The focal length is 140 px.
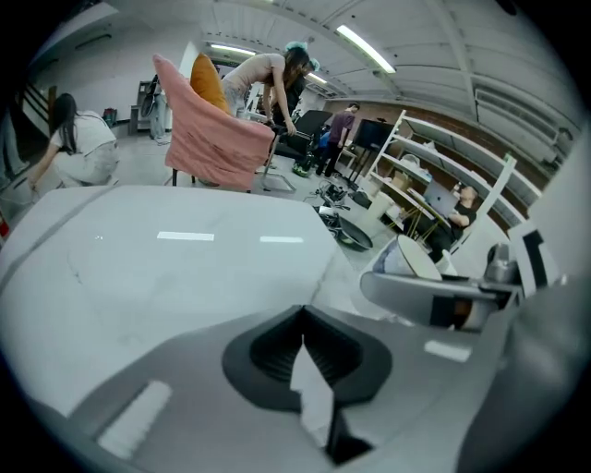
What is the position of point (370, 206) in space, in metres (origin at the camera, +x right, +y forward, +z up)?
(1.232, 2.240, 0.517)

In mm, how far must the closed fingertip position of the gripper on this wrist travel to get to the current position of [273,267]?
139

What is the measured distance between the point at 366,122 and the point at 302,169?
2.287 meters

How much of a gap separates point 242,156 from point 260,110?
2.672 m

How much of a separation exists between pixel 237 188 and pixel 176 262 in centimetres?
68.5

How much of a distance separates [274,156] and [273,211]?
2935mm

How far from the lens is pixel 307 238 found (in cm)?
33.3

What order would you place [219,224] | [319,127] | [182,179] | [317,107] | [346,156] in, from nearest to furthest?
1. [219,224]
2. [182,179]
3. [319,127]
4. [346,156]
5. [317,107]

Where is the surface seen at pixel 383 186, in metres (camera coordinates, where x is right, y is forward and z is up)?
(1.670, 2.444, 0.998)

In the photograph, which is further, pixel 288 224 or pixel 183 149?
pixel 183 149

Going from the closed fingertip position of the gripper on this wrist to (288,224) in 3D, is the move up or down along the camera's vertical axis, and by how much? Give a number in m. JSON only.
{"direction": "up", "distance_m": 0.084}

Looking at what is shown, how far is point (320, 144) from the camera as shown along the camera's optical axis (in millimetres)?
3009

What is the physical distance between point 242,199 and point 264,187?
117.9cm

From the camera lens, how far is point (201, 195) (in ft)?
0.993

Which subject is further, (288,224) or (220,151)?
(220,151)

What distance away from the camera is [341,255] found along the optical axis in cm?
33.5

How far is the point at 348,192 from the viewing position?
2682 millimetres

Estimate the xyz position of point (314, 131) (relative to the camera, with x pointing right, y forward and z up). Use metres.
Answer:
(0.140, 1.148, 1.004)

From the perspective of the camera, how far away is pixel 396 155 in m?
2.377

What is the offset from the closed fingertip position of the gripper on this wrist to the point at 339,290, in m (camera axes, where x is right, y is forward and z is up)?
(0.068, 0.143, -0.052)

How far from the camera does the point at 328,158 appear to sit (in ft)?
8.729

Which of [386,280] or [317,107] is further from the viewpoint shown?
[317,107]

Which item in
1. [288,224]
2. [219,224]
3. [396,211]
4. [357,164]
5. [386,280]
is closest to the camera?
[386,280]

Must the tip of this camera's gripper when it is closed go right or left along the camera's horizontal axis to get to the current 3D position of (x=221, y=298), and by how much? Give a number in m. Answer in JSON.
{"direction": "left", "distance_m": 0.116}

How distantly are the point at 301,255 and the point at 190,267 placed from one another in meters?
0.201

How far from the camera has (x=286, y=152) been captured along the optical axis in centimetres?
118.5

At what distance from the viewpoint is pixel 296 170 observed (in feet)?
7.199
